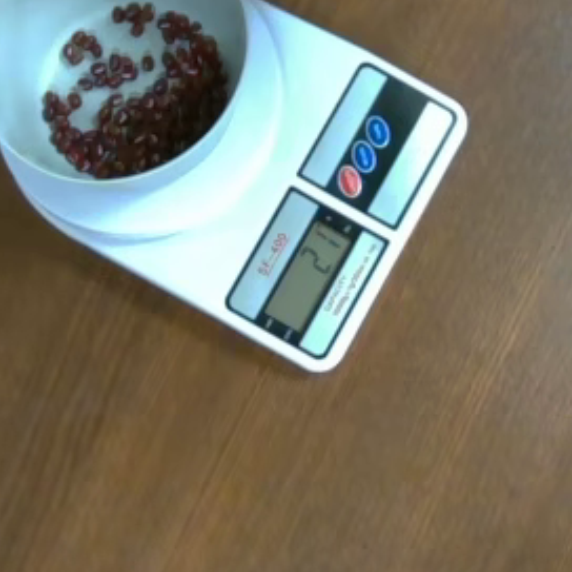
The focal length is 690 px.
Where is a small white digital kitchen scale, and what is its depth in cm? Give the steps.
Pixel: (314, 184)
Opposite edges: (171, 294), (320, 30)
Size in pixels = √((320 - 171)² + (294 - 30)²) = 303 px
True size ≈ 15.3 cm
Depth = focal length × true size / size in pixels = 690 × 15.3 / 303 = 34.8 cm
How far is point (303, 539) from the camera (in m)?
0.33
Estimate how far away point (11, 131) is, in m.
0.29
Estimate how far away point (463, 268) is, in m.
0.35
